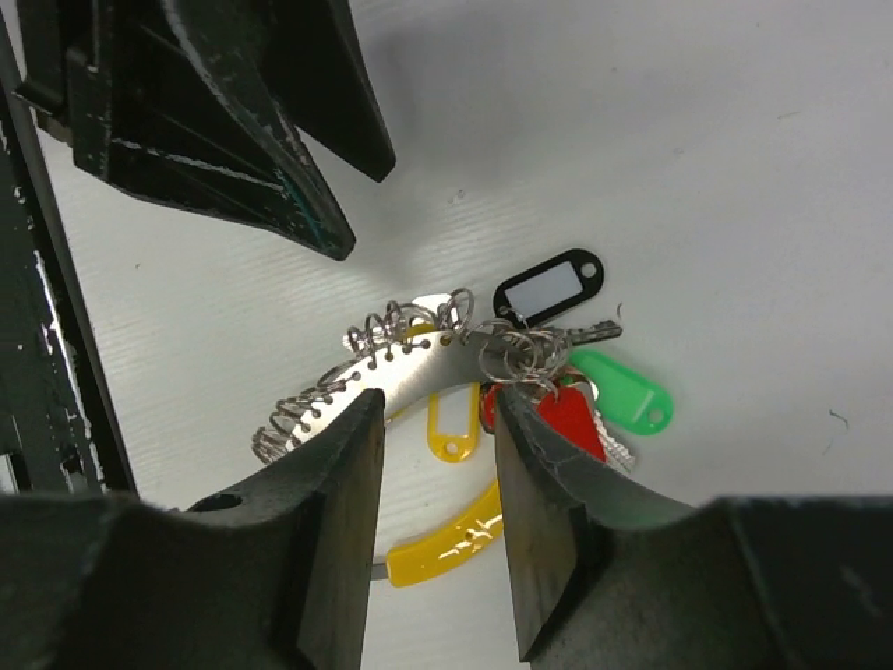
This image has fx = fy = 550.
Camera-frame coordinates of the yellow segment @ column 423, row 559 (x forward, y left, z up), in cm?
(23.2, 1.0, -9.5)
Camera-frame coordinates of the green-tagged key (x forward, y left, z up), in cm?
(21.6, -7.4, -2.7)
